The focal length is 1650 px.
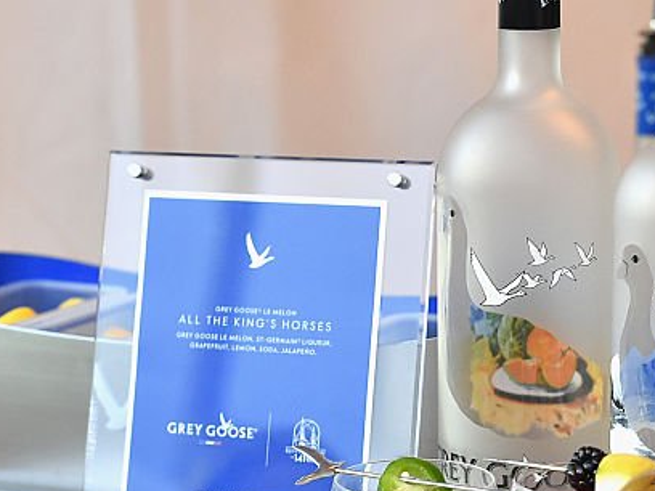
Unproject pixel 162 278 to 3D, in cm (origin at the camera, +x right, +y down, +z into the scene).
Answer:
(-9, 2, 96)

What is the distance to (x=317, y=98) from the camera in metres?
1.75

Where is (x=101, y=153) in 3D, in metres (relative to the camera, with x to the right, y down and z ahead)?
(-0.22, -0.09, 1.66)

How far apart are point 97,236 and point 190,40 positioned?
0.71ft

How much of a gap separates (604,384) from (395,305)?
126 millimetres

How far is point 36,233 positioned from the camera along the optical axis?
1635 millimetres

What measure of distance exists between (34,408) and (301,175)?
248mm

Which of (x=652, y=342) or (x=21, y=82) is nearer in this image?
(x=652, y=342)

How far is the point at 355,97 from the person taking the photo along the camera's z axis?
69.5 inches

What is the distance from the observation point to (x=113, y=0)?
5.40 feet

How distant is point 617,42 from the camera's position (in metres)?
1.92

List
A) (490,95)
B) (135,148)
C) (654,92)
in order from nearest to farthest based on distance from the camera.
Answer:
(490,95) < (654,92) < (135,148)

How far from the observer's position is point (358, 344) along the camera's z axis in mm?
924

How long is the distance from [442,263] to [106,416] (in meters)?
0.21

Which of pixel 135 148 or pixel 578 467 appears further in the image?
pixel 135 148

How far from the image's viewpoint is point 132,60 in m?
1.65

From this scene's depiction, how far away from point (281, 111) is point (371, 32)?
13cm

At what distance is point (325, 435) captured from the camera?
36.2 inches

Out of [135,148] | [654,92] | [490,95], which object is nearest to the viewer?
[490,95]

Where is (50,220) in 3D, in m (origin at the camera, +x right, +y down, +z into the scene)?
(-0.27, -0.02, 1.64)

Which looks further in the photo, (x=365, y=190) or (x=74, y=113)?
(x=74, y=113)

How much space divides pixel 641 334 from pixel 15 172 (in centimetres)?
93

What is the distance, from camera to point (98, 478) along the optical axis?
96cm
